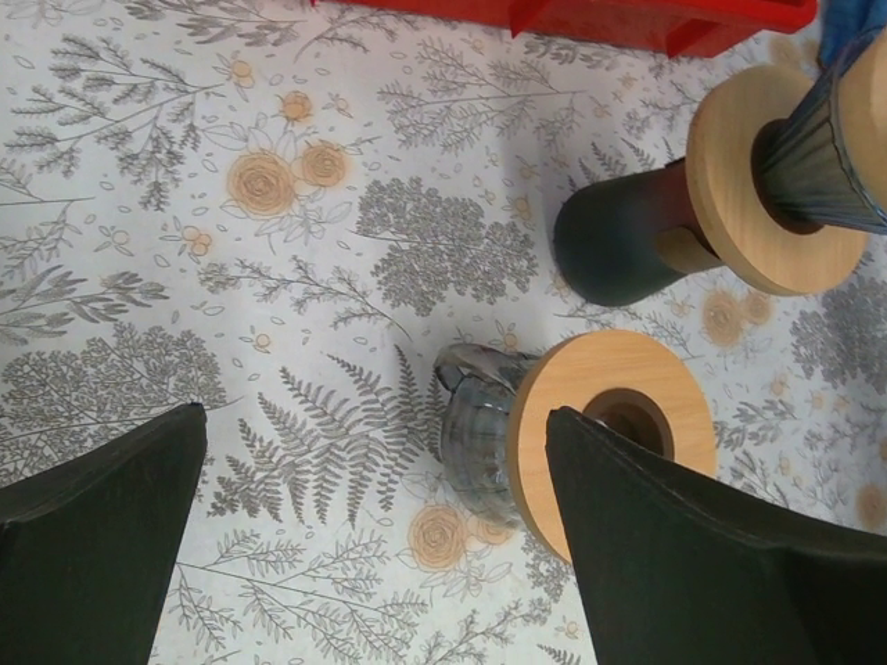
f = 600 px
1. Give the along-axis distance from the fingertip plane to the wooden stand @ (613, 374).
To be level with the wooden stand @ (613, 374), the gripper must still advance 3.6 in.
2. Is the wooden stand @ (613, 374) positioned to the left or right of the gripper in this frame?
To center on the wooden stand @ (613, 374), the arm must translate right.
